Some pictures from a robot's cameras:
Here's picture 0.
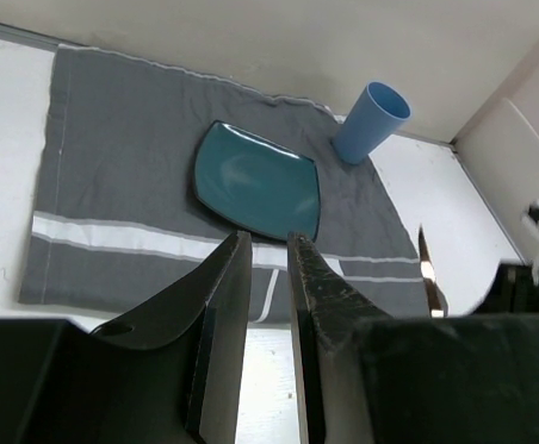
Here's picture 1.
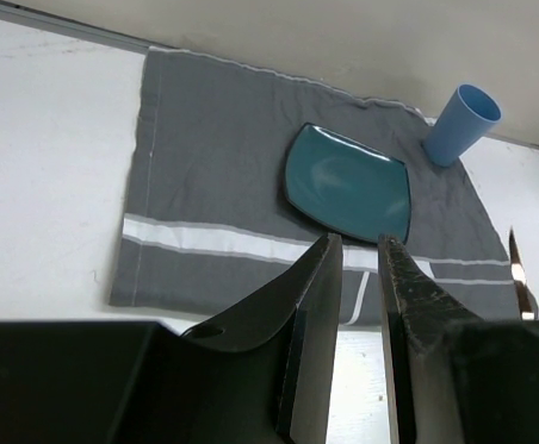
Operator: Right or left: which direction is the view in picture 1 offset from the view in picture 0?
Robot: left
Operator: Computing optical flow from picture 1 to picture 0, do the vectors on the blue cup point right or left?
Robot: left
